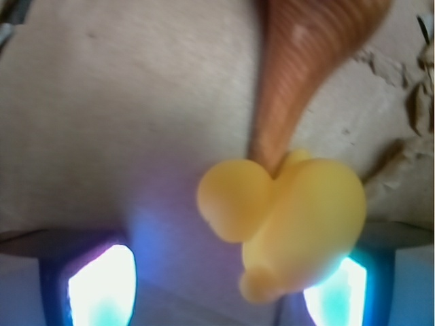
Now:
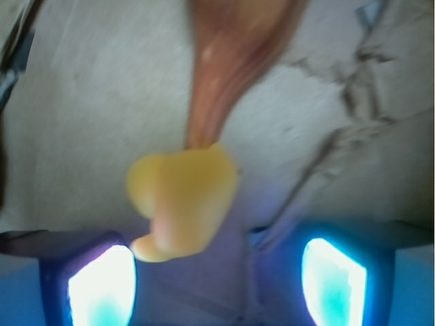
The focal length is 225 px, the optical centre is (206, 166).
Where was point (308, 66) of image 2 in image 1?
[374, 64]
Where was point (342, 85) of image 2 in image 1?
[406, 92]
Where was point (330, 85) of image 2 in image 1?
[394, 89]
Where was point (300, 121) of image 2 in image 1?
[359, 125]
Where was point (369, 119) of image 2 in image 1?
[428, 132]
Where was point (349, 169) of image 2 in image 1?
[401, 184]
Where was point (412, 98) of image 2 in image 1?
out of view
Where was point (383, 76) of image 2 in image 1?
out of view
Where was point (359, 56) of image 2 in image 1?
[423, 63]
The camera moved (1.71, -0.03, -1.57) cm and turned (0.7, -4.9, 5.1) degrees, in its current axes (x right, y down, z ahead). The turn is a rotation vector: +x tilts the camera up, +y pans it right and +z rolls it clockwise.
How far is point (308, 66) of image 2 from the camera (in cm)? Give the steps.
Match in image 1: (374, 64)
Lens distortion: too large to triangulate
Estimated depth ~ 7.2 cm
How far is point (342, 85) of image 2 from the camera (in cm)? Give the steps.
Match in image 1: (406, 92)
Lens distortion: too large to triangulate
Estimated depth ~ 7.2 cm
